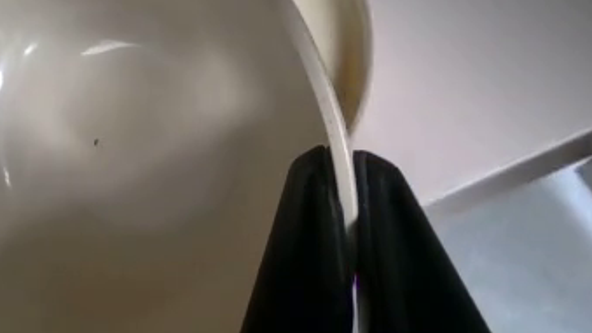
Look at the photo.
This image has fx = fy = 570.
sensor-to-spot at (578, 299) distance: 60 centimeters
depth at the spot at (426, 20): 25 centimeters
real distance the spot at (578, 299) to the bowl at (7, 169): 59 centimeters
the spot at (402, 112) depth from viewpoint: 26 centimeters
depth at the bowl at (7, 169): 19 centimeters
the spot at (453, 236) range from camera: 63 centimeters
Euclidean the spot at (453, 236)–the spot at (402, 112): 41 centimeters
